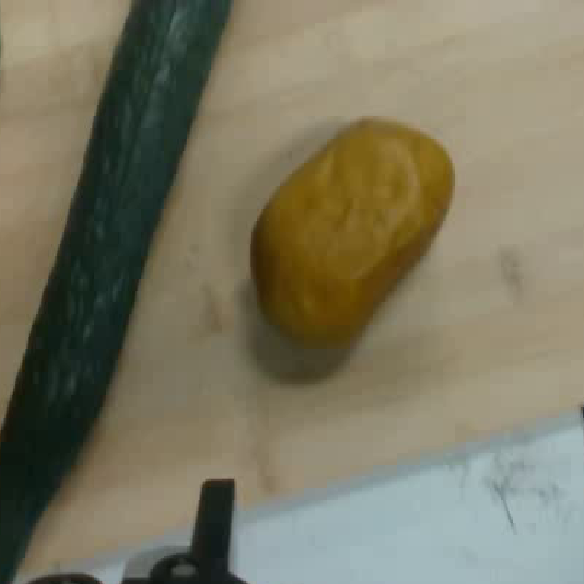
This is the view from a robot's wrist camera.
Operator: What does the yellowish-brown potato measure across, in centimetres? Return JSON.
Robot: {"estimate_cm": 5.6}
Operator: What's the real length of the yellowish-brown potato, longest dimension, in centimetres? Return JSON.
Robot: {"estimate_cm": 8.9}
